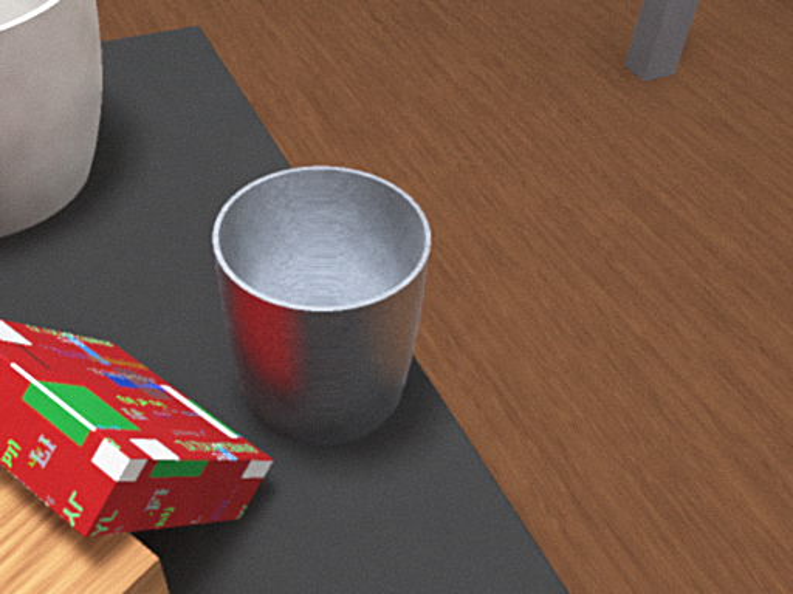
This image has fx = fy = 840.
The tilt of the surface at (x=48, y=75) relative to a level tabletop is 87 deg.
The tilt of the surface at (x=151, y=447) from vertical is 40 deg.
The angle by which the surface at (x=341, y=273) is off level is 86 deg.
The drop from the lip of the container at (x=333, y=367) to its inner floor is 0.092 meters.
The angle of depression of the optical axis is 46 deg.
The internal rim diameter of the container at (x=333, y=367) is 0.088 meters.
